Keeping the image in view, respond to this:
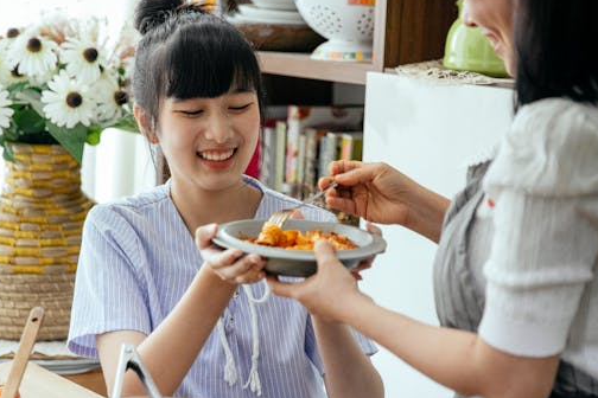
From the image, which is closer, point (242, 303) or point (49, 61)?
point (242, 303)

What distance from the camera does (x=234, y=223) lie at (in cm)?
134

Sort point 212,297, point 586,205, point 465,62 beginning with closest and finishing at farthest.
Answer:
point 586,205 → point 212,297 → point 465,62

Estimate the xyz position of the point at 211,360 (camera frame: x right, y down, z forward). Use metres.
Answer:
(-0.13, 0.24, 1.57)

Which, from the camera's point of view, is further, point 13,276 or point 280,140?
point 280,140

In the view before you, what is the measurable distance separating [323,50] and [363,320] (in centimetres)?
131

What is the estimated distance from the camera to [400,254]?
6.92ft

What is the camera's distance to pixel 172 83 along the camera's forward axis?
1.59 m

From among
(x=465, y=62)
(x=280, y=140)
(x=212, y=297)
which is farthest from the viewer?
(x=280, y=140)

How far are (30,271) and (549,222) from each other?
1450 mm

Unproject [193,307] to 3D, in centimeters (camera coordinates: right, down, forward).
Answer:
(-14, 14, 139)

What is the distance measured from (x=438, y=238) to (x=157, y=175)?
1.06m

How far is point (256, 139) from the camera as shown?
64.1 inches

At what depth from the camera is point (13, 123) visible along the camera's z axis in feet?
7.15

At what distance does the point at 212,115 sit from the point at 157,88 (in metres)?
0.11

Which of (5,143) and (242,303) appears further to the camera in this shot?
(5,143)

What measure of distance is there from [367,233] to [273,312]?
33cm

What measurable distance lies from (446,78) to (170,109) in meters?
0.60

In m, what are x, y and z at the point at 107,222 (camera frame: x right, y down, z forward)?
(-0.29, 0.04, 1.60)

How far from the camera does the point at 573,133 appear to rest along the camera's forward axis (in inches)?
38.8

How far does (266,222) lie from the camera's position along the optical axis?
1389mm

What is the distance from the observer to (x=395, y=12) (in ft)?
6.92

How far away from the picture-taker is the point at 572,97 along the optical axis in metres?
1.02
